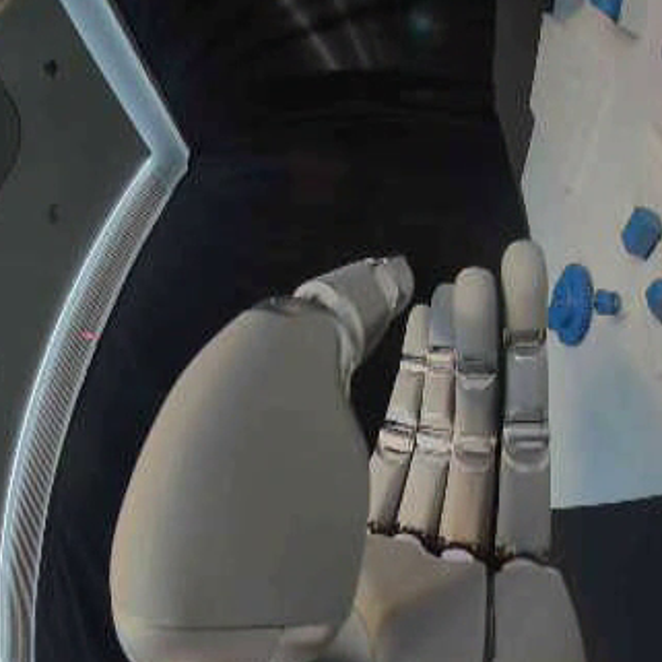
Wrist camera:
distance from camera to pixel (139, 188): 54 inches
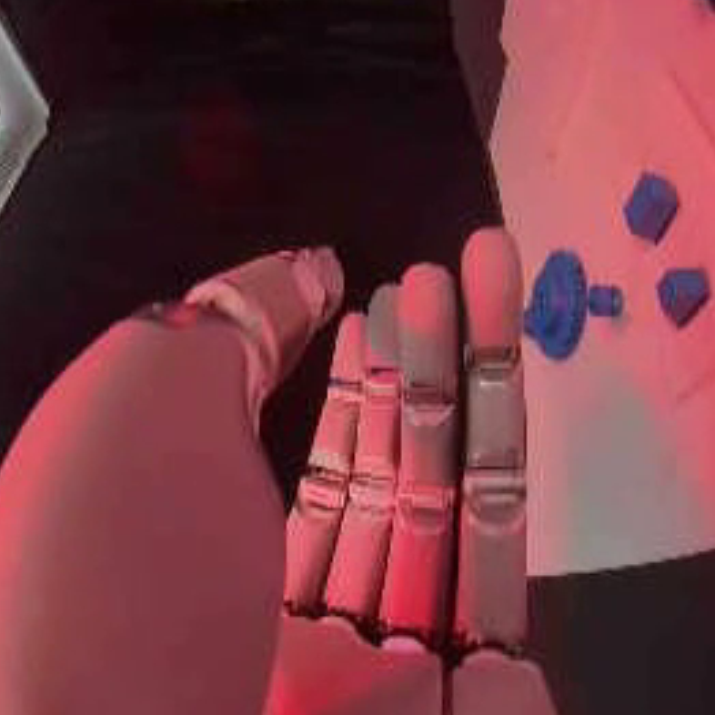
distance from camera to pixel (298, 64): 44 inches
